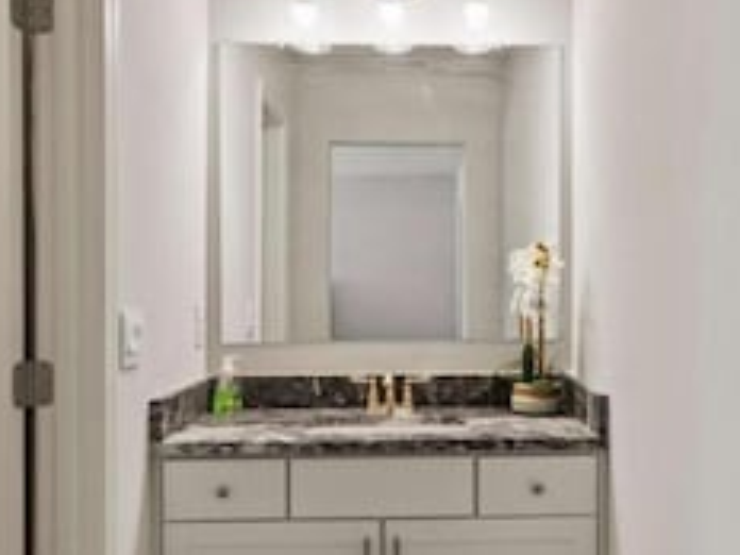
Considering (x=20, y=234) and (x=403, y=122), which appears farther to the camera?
(x=403, y=122)

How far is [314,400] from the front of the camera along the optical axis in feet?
11.2

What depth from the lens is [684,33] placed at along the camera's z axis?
1.83 metres

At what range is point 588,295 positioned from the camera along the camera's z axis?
2914mm

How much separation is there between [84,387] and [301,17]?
162 cm

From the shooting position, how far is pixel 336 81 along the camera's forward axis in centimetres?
349

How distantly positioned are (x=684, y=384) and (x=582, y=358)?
3.95ft

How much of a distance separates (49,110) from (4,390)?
588mm

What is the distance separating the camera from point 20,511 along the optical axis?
2224mm

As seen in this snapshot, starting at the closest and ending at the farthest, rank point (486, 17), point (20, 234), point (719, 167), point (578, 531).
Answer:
point (719, 167)
point (20, 234)
point (578, 531)
point (486, 17)

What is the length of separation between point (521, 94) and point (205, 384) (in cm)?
138

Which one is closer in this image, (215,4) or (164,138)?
(164,138)

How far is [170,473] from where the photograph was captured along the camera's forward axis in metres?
2.71

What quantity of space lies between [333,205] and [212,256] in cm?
43

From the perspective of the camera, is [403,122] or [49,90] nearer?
[49,90]

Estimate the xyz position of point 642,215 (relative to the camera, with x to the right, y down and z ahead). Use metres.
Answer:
(0.58, -0.13, 2.18)

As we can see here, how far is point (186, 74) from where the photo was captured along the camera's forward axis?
3.11m

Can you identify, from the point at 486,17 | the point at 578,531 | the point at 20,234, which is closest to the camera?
the point at 20,234

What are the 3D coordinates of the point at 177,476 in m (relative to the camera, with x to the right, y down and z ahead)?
(-0.48, 0.51, 2.72)

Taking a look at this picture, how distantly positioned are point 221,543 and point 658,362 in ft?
4.24

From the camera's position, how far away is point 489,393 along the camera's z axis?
337cm

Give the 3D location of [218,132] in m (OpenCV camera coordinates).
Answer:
(-0.48, -0.46, 3.41)

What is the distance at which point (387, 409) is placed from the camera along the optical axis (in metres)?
3.33
